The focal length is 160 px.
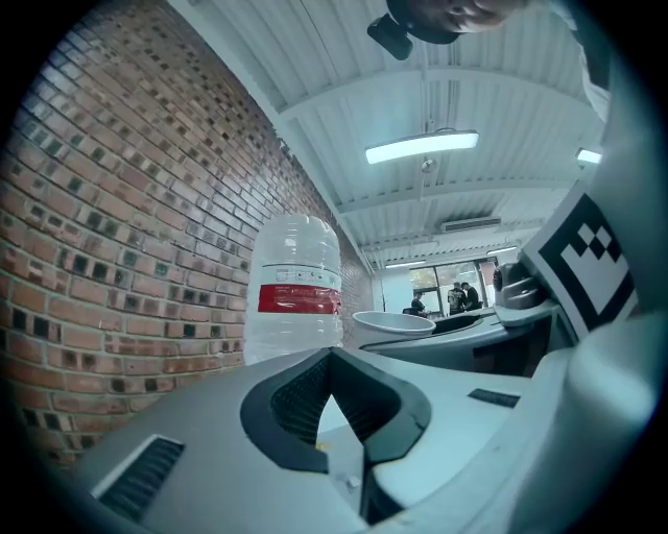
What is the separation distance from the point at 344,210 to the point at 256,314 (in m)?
2.491

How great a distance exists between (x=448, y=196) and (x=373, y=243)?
194.9 centimetres

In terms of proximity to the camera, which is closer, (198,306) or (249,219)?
(198,306)

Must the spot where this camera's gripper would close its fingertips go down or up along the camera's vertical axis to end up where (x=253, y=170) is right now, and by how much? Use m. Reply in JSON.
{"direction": "up", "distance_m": 0.596}

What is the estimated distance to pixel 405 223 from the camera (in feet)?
10.161

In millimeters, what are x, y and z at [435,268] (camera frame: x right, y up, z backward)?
(3231, -162, -4516)

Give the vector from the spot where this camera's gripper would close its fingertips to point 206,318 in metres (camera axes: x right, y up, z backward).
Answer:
(-0.477, -0.149, -0.355)

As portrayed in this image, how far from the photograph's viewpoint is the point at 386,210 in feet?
8.852

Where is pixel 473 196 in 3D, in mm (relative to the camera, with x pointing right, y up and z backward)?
(2539, 1228, -2193)

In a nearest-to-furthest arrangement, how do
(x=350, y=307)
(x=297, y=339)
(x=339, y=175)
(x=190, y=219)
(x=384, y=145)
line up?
(x=297, y=339) → (x=190, y=219) → (x=384, y=145) → (x=339, y=175) → (x=350, y=307)

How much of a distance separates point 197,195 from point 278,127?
102.6 cm

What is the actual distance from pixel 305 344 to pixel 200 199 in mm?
662

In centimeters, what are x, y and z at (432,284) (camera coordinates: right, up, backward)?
(302.0, -63.9, -436.5)

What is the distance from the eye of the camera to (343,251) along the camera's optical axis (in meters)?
2.408

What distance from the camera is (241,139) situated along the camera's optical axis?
68.3 centimetres

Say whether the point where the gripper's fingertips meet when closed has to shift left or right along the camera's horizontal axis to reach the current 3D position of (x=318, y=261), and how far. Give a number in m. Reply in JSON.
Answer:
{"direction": "left", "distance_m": 0.042}

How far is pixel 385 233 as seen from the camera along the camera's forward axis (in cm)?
343.2

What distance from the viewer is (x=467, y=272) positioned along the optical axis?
4260 mm

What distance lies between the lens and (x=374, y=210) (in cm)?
269.8

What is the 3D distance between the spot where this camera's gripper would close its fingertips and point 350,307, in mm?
2279

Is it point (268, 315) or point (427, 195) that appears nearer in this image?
point (268, 315)

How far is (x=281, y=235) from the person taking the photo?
338 mm

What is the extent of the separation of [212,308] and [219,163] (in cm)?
64.7

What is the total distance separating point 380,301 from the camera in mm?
4210

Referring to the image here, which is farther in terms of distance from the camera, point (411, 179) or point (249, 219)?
point (411, 179)

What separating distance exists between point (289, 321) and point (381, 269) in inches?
171.01

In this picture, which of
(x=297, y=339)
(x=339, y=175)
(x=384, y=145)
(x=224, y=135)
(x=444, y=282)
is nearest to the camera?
(x=297, y=339)
